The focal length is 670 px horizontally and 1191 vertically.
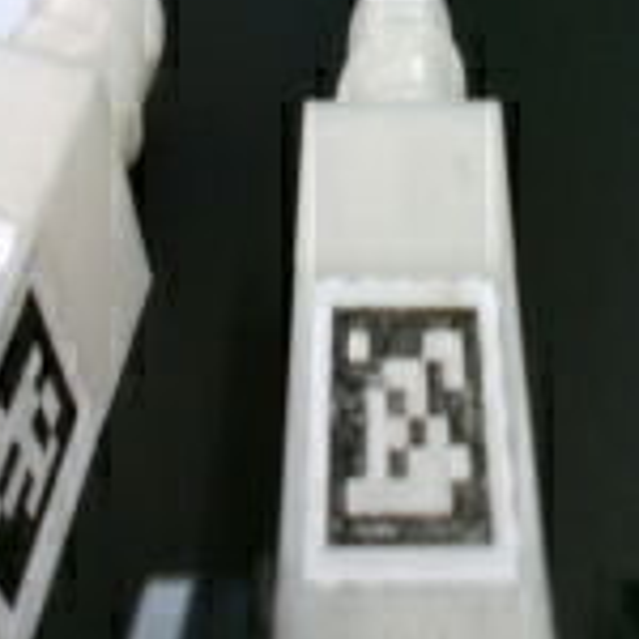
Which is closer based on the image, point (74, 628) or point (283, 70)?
point (74, 628)

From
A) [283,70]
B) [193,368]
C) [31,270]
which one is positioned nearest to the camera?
[31,270]

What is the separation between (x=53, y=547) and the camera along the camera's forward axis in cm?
11.0

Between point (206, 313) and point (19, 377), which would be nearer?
point (19, 377)

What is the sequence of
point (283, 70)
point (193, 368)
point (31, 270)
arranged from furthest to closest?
point (283, 70) → point (193, 368) → point (31, 270)

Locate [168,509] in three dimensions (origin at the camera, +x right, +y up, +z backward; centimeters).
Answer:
(-2.4, -1.7, -11.4)

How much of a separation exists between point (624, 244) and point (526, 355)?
0.026 metres

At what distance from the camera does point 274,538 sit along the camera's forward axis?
11.1cm

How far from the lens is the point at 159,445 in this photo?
0.390 feet

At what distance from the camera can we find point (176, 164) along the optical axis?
14.2 cm

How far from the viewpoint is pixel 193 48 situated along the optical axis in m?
0.154

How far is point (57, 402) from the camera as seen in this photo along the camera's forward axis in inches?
4.25

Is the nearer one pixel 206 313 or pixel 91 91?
pixel 91 91

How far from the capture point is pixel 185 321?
0.128 m

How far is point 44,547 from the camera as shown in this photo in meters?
0.109

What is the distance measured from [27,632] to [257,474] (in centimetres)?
3.6

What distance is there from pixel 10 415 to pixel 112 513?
21 mm

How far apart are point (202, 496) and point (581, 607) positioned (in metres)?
0.062

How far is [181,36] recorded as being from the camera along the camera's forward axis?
15.6 cm

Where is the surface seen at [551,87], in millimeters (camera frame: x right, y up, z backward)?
(51, 29, -142)

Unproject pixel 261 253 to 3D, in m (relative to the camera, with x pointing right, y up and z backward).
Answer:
(-0.011, 0.007, -0.132)

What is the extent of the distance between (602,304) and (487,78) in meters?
0.040

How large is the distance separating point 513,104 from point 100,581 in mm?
95
